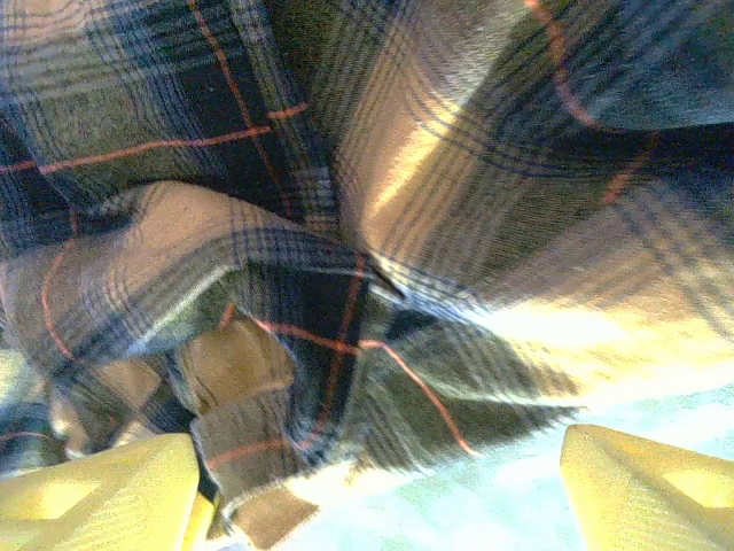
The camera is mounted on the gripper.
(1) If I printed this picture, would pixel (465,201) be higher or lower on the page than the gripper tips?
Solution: higher
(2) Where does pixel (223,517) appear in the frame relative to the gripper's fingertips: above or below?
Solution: below
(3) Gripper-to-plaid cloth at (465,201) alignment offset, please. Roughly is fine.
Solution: 0.02 meters to the right / 0.04 meters up
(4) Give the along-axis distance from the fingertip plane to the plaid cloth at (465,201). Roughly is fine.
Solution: 0.04 meters
